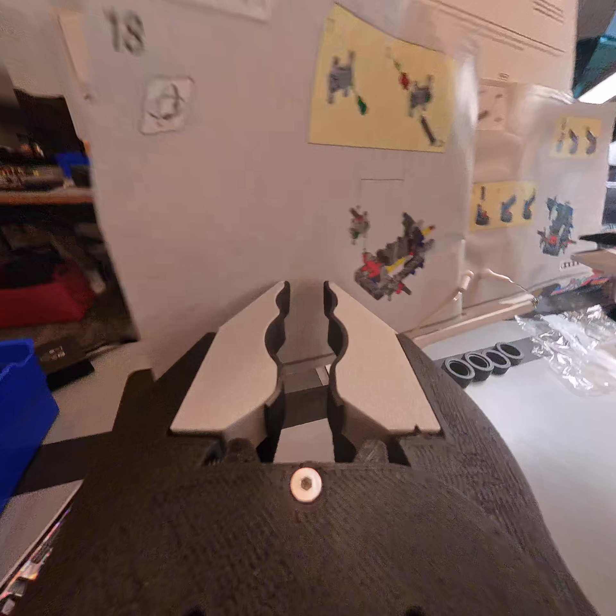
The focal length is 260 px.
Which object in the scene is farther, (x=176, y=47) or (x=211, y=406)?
(x=176, y=47)

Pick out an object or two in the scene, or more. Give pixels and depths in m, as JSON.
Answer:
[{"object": "blue bin", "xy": [20, 400], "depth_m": 0.242}, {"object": "upright instruction pages", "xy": [383, 100], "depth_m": 0.157}, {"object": "bench", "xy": [533, 450], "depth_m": 0.315}]

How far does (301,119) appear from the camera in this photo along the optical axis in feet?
0.452

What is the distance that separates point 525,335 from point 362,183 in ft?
1.756

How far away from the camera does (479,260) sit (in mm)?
240

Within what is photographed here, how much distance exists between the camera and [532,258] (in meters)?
0.278

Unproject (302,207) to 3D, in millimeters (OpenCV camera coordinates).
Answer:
(-3, -57, 146)

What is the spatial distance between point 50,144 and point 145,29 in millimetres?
2243

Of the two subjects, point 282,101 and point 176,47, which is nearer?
point 176,47

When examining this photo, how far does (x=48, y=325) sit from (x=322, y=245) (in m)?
1.955

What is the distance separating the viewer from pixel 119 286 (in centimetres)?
183.7

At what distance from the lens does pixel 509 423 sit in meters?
0.344

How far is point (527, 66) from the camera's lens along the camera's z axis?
0.762 feet

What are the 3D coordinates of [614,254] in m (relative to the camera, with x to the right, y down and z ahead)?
(0.292, -0.051, 0.246)

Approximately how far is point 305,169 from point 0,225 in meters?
1.714

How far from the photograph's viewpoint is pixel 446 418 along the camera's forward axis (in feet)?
0.219

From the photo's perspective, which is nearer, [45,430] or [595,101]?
[45,430]

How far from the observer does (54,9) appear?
2560 millimetres
